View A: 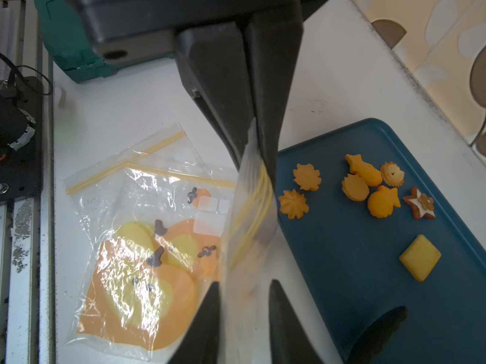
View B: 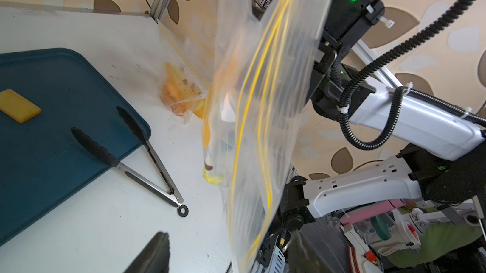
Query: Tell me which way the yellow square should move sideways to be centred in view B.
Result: right
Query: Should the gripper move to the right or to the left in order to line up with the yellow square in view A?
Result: right
